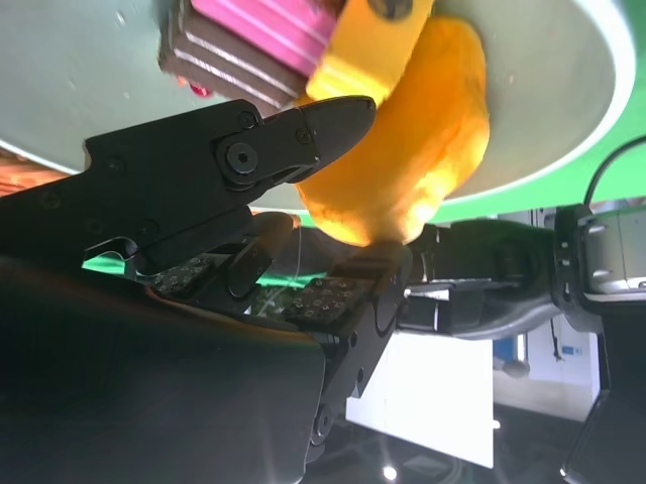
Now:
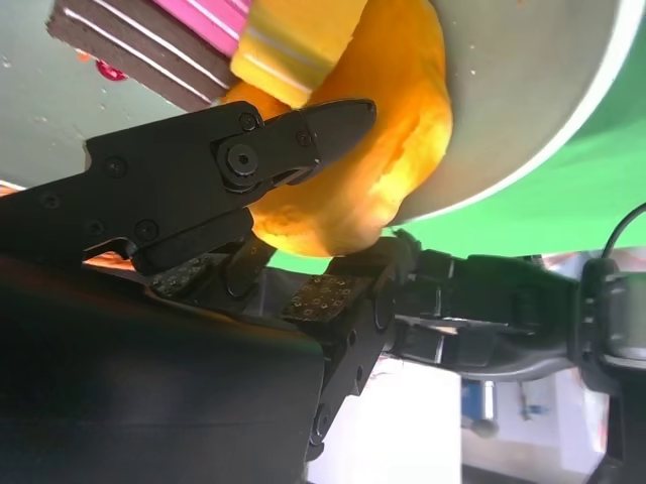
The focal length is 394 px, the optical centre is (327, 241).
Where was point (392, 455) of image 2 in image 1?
[426, 396]
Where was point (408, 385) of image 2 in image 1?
hidden
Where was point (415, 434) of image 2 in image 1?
[448, 376]
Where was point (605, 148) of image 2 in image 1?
[634, 109]
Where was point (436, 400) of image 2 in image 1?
[468, 345]
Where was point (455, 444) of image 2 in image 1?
[487, 384]
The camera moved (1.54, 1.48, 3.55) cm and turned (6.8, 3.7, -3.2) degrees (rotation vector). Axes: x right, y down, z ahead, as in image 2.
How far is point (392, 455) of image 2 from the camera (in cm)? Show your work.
Same point in image 1: (426, 396)
Lens distortion: small
Without the rotation = (426, 396) rotated by (-6.8, -3.7, 3.2) degrees = (394, 455)
Disparity in x = 394 - 392 = 2 px, too small to triangulate
Estimated depth ≈ 222.3 cm
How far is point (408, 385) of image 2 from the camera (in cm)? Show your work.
Same point in image 1: hidden, so can't triangulate
Estimated depth ≈ 224.8 cm
